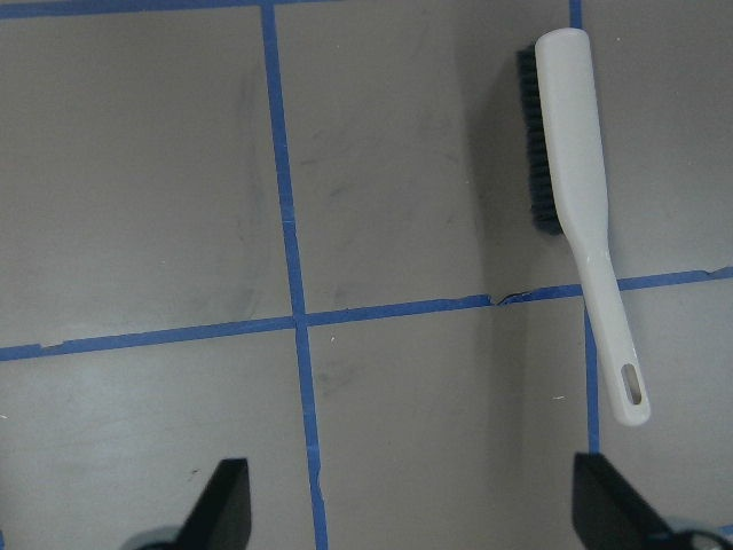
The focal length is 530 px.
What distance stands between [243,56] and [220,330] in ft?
0.657

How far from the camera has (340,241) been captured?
1.328 feet

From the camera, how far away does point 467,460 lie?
0.439m

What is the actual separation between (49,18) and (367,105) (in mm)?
225

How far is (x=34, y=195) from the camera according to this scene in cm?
37.4

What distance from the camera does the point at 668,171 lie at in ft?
1.415

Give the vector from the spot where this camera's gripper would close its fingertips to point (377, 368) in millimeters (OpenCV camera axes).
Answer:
(-5, 14, 259)

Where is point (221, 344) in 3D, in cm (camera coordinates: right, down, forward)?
(-11.1, 5.1, 40.2)

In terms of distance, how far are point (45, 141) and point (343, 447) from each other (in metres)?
0.314

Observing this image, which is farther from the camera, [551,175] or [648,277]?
[648,277]

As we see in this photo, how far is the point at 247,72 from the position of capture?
1.253ft

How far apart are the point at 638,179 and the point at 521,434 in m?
0.229

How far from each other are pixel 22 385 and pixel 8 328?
0.043 m

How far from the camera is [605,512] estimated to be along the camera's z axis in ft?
0.409

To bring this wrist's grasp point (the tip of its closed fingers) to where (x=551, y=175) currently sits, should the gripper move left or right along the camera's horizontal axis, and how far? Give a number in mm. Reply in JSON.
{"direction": "right", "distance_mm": 117}

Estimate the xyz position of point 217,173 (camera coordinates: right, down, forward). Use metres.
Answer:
(-0.110, -0.075, 0.388)

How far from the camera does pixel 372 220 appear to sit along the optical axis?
406 millimetres

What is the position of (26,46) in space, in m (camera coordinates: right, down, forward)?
(-0.234, -0.158, 0.362)

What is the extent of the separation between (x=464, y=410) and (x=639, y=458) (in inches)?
6.54

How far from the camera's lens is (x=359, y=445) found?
0.425m

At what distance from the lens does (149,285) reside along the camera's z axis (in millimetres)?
391

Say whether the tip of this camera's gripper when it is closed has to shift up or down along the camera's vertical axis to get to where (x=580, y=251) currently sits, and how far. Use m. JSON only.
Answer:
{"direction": "up", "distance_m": 0.076}

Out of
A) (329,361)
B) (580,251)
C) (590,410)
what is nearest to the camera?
(580,251)

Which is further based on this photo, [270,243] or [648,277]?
[648,277]

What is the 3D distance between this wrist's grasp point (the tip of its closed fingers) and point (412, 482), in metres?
0.297

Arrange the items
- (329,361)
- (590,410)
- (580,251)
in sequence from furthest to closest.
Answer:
(590,410) > (329,361) > (580,251)

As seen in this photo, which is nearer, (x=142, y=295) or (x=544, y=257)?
(x=142, y=295)
